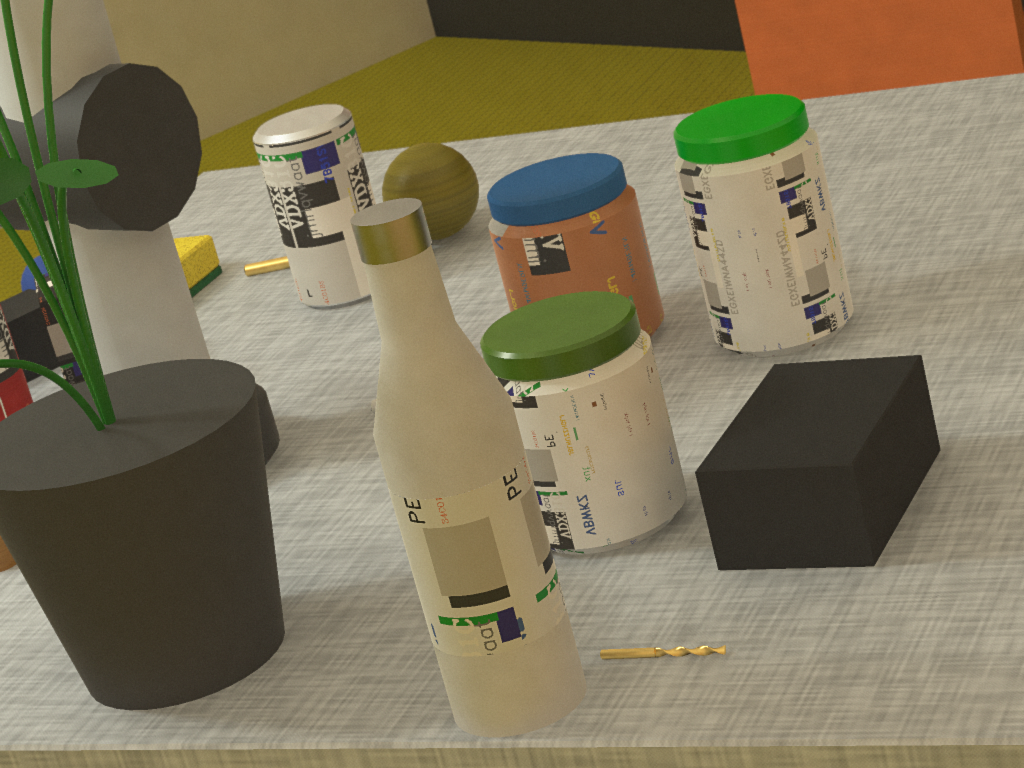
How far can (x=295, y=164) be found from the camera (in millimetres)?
1646

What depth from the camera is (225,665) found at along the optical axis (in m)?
1.204

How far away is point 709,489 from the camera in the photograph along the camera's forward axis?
3.868 feet

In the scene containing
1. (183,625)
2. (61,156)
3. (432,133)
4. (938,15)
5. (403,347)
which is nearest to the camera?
(403,347)

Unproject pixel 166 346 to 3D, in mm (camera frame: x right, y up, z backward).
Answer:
(-192, 21, -1424)

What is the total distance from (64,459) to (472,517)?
0.721 feet

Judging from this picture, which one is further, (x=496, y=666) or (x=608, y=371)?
(x=608, y=371)

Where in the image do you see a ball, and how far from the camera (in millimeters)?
[435,186], 1730 millimeters

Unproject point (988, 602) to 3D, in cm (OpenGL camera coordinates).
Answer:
(20.5, -9.4, -110.6)

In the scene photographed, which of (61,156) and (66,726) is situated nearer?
(66,726)

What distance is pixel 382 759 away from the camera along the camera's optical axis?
1124 millimetres

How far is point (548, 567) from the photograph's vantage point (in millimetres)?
1091

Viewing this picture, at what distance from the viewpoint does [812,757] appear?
103.8 centimetres

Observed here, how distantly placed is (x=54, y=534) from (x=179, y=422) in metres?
0.077

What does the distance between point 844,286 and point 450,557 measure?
0.435 meters

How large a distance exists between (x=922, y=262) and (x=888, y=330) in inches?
3.91

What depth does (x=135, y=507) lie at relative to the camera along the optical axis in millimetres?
1150

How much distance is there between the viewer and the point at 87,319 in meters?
1.187
